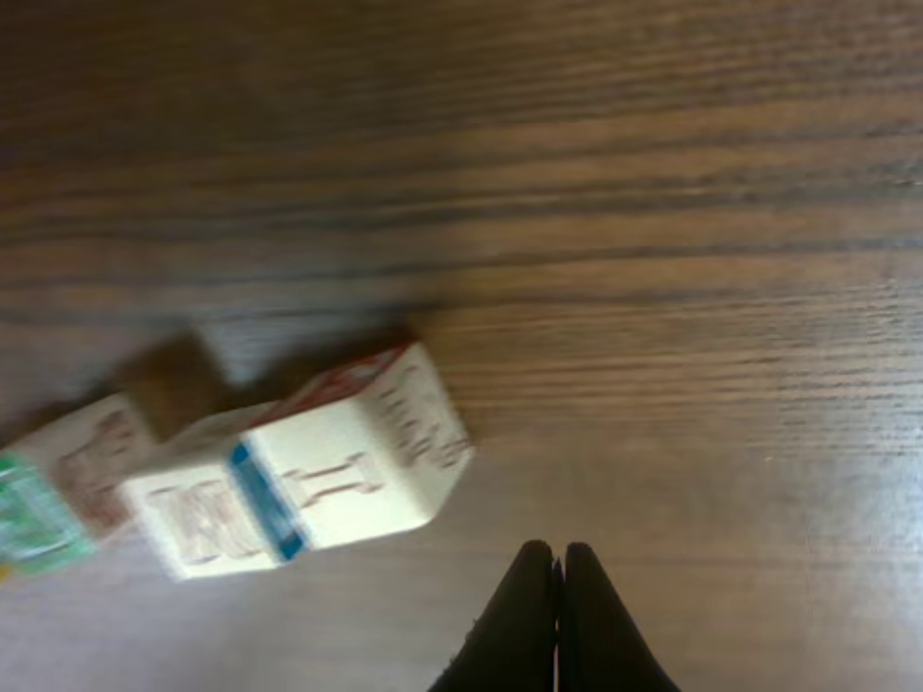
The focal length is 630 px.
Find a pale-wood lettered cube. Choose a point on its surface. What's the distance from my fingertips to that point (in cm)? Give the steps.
Where the fingertips would meet: at (552, 573), depth ≈ 9.5 cm
Pale-wood lettered cube: at (210, 512), depth ≈ 13.4 cm
Ahead = object depth - fingertip depth = 13.4 - 9.5 = 3.9 cm
Right of the fingertips ≈ -7.4 cm
Down from the fingertips ≈ 0.2 cm
Distance = √(ahead² + right² + down²) = √(3.9² + (-7.4)² + 0.2²) = 8.4 cm
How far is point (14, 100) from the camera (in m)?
0.139
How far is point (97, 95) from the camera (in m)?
0.135
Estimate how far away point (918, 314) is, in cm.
11.9
